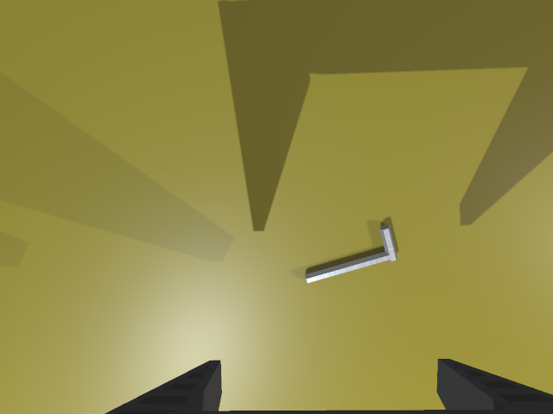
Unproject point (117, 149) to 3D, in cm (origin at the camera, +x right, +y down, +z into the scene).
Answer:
(-6.8, -2.5, 16.1)

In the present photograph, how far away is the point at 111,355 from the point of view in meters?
0.199

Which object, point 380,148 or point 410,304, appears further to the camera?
point 410,304

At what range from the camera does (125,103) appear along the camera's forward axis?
15.4cm

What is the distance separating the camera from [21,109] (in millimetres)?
155

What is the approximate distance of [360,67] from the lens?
149 millimetres

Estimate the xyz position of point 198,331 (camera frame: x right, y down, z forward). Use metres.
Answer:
(-0.040, 0.064, 0.194)

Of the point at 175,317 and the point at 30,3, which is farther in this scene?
the point at 175,317

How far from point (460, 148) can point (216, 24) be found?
0.370 ft

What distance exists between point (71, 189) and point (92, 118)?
0.113ft

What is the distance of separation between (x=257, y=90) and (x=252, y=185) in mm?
40

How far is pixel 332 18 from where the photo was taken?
14.3 cm

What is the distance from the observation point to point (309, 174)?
16.5 centimetres

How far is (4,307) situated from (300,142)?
0.553 ft

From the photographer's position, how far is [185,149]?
161 millimetres

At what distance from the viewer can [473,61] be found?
0.488ft

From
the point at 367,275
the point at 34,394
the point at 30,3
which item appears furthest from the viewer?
the point at 34,394
